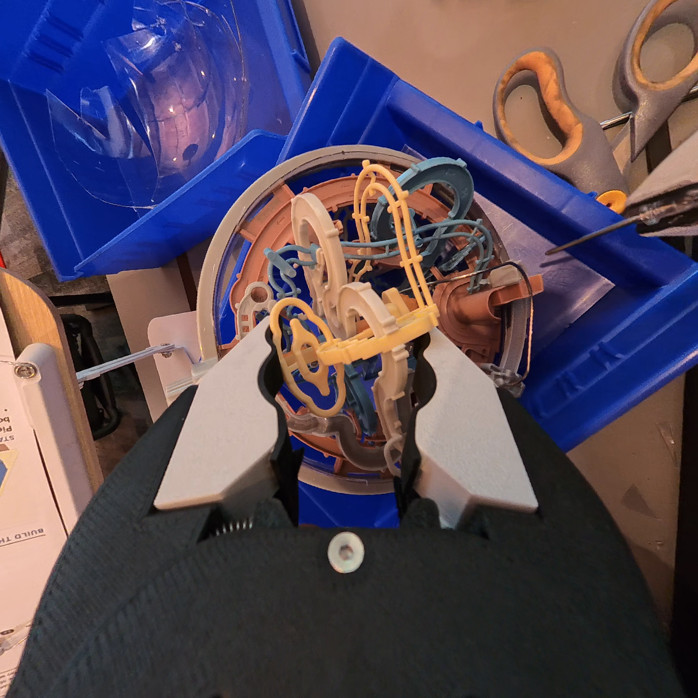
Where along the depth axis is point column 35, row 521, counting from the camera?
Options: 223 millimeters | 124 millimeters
223 millimeters
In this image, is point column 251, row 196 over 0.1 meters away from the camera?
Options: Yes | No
Yes
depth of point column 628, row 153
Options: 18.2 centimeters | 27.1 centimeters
18.2 centimeters
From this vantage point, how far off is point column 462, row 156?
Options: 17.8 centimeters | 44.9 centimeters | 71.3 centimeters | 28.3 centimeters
17.8 centimeters
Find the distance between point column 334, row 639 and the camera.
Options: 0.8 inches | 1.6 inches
1.6 inches
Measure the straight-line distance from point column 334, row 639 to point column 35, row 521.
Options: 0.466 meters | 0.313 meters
0.313 meters
